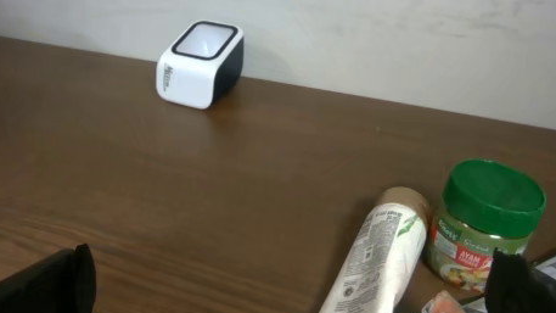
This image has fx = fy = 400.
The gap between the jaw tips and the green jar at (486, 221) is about 8.9 in.
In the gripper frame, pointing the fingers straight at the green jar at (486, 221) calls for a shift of 5.5 in right and 3.8 in down.
